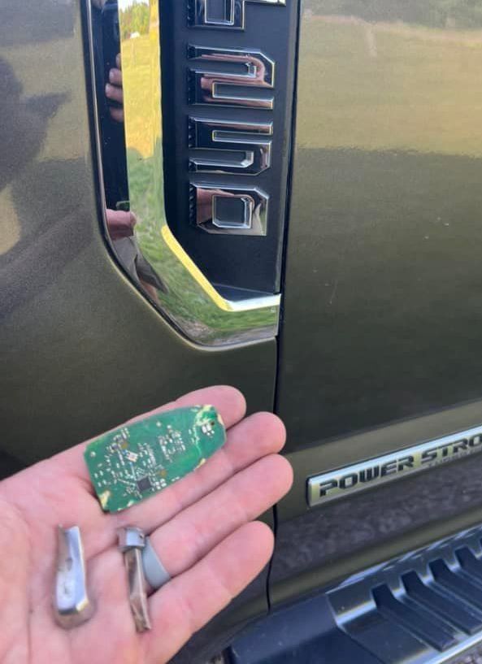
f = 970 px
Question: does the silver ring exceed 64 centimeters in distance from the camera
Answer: no

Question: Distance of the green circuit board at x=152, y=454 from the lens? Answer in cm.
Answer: roughly 40.4 centimeters

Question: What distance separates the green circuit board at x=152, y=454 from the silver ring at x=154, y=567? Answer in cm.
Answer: roughly 4.6 centimeters

